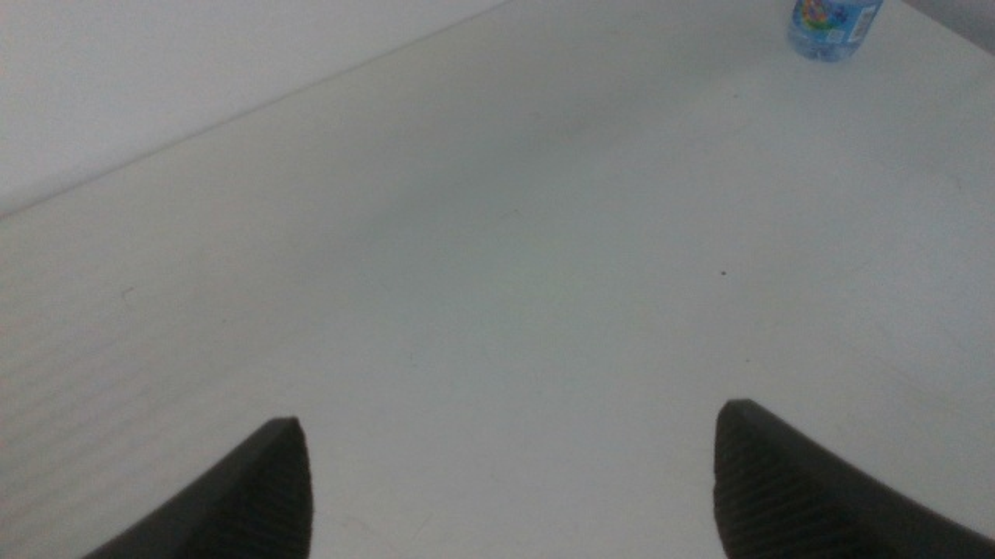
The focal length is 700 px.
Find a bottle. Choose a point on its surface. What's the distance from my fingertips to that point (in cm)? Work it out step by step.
Where the fingertips would meet: at (527, 451), depth ≈ 11.9 cm
Bottle: at (830, 22), depth ≈ 58.7 cm
Forward = object depth - fingertip depth = 58.7 - 11.9 = 46.8 cm
Right of the fingertips ≈ 26.7 cm
Down from the fingertips ≈ -24.5 cm
Straight-line distance = √(forward² + right² + down²) = √(46.8² + 26.7² + (-24.5)²) = 59.2 cm
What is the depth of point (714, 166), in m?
0.556
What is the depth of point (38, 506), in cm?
40.8
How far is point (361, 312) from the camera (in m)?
0.483
